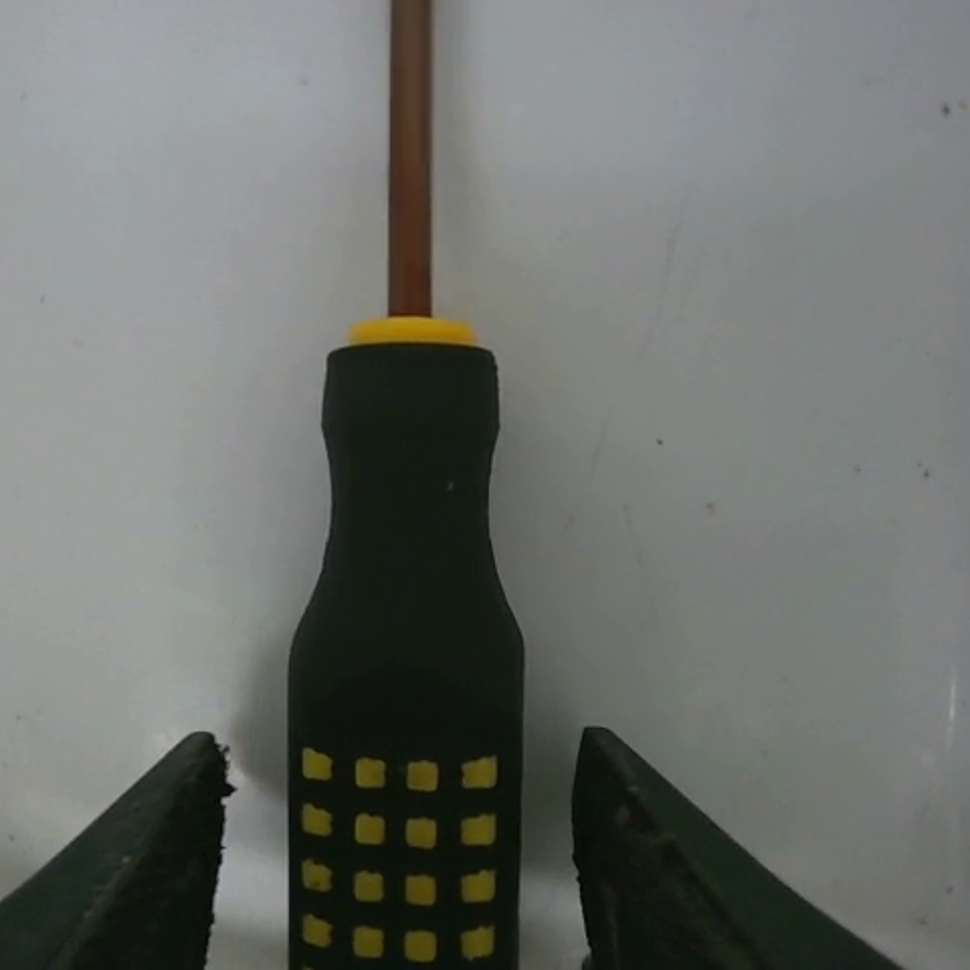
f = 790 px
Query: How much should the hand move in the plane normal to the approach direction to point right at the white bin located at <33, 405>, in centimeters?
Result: Move the gripper 4.9 cm to the left and 3.7 cm up.
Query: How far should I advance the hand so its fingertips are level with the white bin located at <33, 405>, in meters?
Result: Close to 0.028 m.
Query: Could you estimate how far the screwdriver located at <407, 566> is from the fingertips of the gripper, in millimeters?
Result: About 31 mm.
